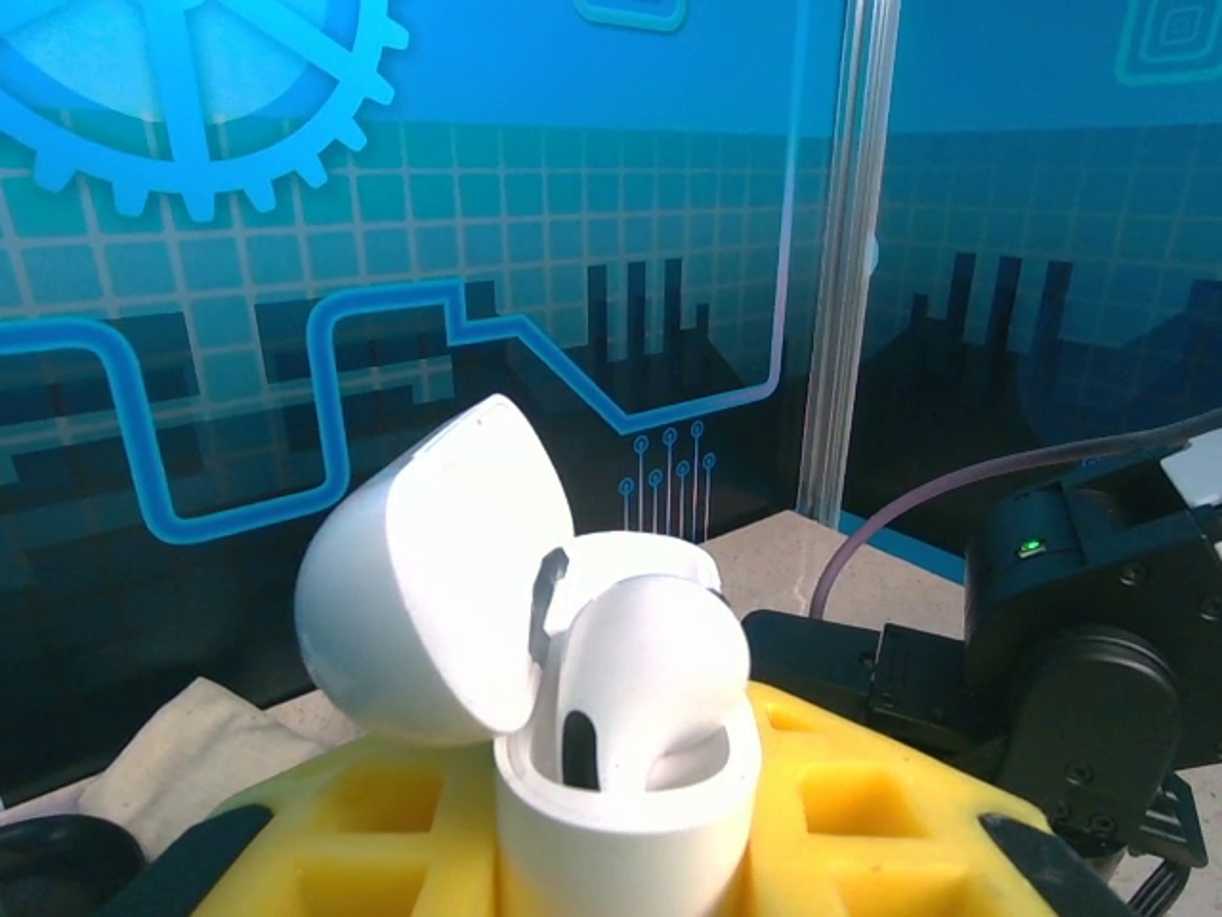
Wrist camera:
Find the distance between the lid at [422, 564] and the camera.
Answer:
Roughly 50 mm
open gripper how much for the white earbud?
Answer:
Roughly 15 mm
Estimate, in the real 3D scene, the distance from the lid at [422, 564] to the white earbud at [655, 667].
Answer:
Roughly 18 mm
